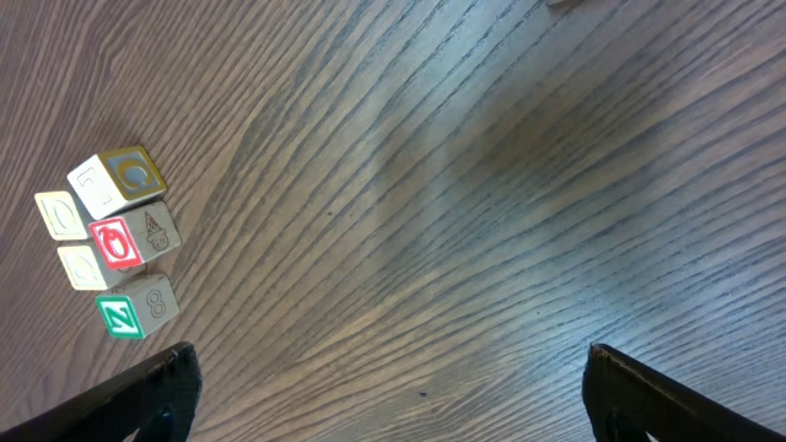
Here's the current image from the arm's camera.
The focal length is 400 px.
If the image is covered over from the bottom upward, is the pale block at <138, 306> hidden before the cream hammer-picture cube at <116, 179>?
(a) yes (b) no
(a) yes
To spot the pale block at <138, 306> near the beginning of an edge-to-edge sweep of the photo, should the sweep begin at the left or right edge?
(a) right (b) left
(b) left
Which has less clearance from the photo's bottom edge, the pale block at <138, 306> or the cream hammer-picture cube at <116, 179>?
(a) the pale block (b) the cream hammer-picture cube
(a) the pale block
